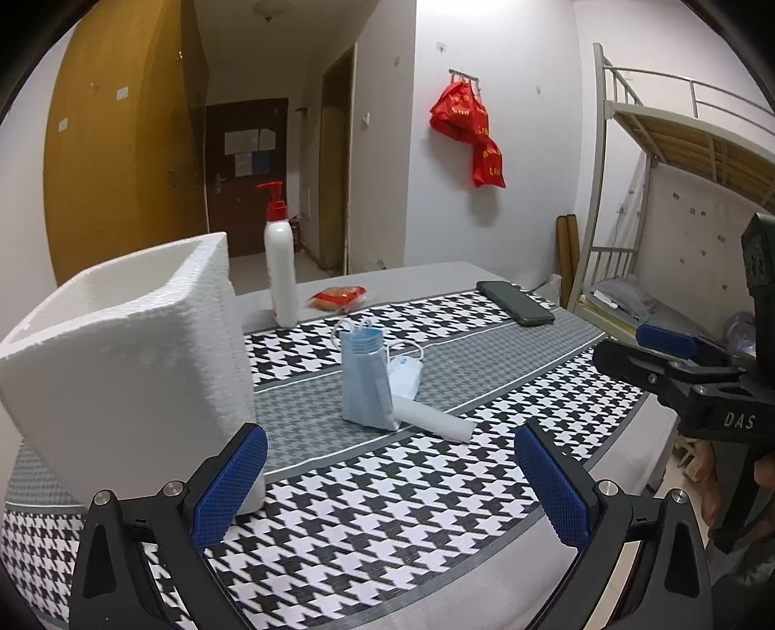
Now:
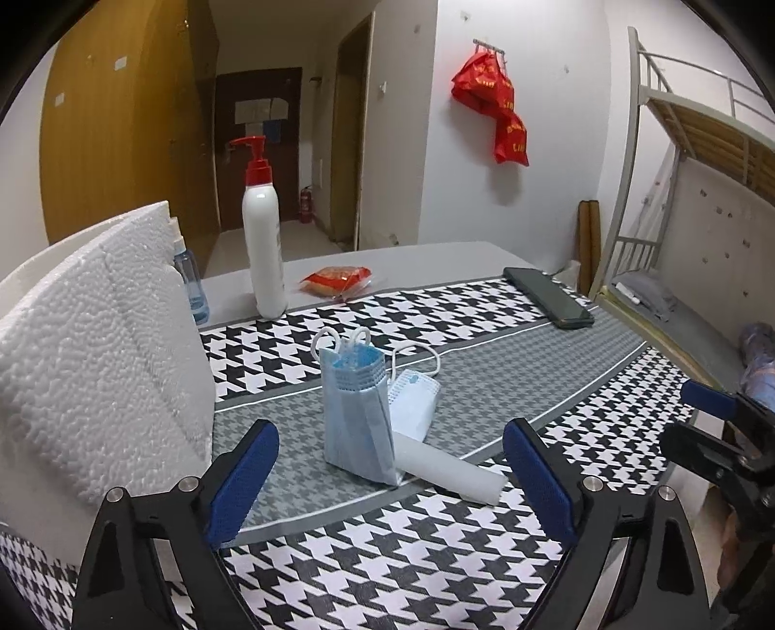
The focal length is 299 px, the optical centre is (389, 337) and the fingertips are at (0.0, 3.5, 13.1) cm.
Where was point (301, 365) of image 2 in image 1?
[317, 359]
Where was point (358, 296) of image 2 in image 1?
[356, 309]
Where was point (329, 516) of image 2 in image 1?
[348, 454]
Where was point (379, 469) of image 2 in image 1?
[383, 416]
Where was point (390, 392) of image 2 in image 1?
[387, 368]
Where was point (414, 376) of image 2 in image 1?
[404, 359]
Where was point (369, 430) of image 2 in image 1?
[376, 386]
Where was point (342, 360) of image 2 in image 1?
[356, 335]
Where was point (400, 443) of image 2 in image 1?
[397, 402]
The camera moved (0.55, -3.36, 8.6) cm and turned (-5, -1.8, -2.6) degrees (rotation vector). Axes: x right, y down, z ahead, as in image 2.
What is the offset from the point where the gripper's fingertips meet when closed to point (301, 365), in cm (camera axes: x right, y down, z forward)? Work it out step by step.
Match in image 1: (317, 359)
Lens distortion: small
Corrected for the turn = (317, 359) rotated by (5, 1.8, 2.6) degrees = (327, 330)
Shift in y = 330 − 365 = -35 px
Pixels from centre = 330 − 337 = -7 px
Depth = (focal length × move down − pixels from centre × move ahead) / shift = (299 × (-3.36) − (-7) × 8.6) / (-35) = (-1004.64 − (-60.2)) / (-35) = -944.44 / (-35) = 27.0 cm
Right of the camera ≈ -8.2 cm
Down from the camera ≈ 2.6 cm
Offset = (right, down, depth) − fingertips = (-8.2, 2.6, 27.0) − (0.0, 3.5, 13.1) = (-8.2, -0.9, 13.9) cm
Is that point where the fingertips would close? no
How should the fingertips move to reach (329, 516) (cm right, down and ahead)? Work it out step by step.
Match in image 1: (348, 454)
Lens distortion: too large to triangulate
Depth by eye ≈ 15.3 cm
Right of the camera ≈ -3.6 cm
Down from the camera ≈ 10.7 cm
Offset = (right, down, depth) − fingertips = (-3.6, 10.7, 15.3) − (0.0, 3.5, 13.1) = (-3.6, 7.2, 2.2) cm
Is that point where the fingertips would close? no
